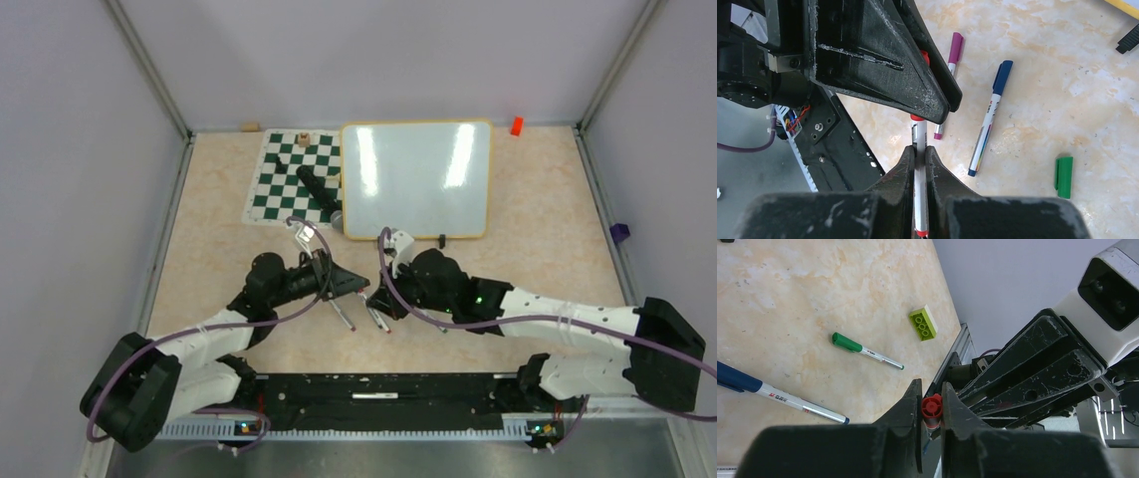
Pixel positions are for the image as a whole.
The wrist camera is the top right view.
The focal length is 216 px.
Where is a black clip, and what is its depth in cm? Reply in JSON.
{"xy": [1128, 44], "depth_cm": 19.8}
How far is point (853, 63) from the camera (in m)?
0.13
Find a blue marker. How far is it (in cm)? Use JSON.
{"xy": [990, 117], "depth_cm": 24.9}
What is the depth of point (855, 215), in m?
0.03
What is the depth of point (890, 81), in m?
0.12
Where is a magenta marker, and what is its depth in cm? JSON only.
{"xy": [955, 48], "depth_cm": 27.8}
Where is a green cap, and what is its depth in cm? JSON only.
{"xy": [1064, 177], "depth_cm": 21.1}
